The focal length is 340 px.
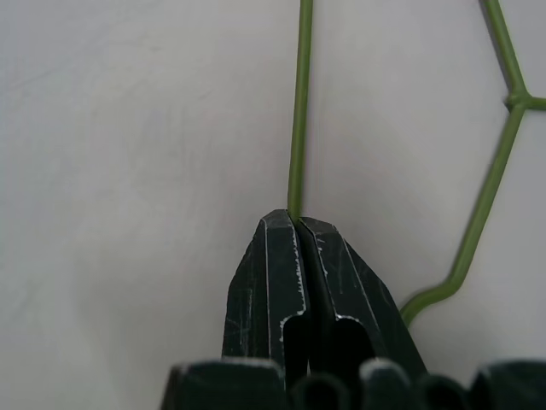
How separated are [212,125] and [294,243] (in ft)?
0.187

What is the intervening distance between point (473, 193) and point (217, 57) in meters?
0.099

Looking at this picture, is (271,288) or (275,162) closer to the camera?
(271,288)

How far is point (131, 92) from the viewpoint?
112 millimetres

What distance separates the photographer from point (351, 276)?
0.065 metres

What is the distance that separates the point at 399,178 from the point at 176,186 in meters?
0.072

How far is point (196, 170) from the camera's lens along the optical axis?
0.353ft

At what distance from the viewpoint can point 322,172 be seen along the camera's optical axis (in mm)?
109

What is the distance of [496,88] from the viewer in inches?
4.93

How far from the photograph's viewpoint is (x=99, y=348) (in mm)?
91

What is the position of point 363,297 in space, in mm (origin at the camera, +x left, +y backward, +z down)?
(-17, -61, 17)

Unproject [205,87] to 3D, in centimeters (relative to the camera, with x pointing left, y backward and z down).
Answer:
(2.2, -11.4, -3.9)

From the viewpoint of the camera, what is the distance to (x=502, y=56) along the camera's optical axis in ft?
0.420

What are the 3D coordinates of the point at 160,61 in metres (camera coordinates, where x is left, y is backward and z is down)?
(0.037, -0.115, -0.048)

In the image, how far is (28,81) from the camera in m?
0.109

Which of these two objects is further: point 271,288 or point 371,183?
point 371,183

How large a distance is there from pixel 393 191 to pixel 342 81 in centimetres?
4.1

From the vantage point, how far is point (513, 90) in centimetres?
12.4

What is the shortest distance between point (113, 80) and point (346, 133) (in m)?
0.080

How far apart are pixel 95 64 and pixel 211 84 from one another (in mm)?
39
